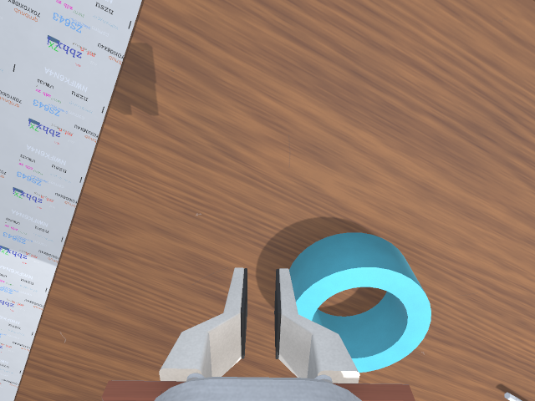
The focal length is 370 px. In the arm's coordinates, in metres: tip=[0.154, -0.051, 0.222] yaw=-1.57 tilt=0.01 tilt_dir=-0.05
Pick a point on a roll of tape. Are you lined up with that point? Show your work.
Roll of tape: at (364, 267)
Where the gripper would land: (263, 168)
Error right in the picture ≈ 0.074 m
Error up in the picture ≈ -0.057 m
Picture right, in the arm's axes = (cos(yaw), sin(yaw)) = (cos(-1.57), sin(-1.57)) = (0.001, -1.000)
Picture up, in the arm's axes = (-sin(yaw), cos(yaw)) = (1.000, 0.001)
Move = error right × picture right + error up × picture up = 0.074 × (0.001, -1.000) + (-0.057) × (1.000, 0.001) = (-0.057, -0.074) m
Goal = tip + move = (0.154, -0.051) + (-0.057, -0.074) = (0.097, -0.125) m
Distance to move = √((-0.057)² + (-0.074)²) = 0.093 m
Lined up (within 0.02 m)? 0.093 ≥ 0.02, so no
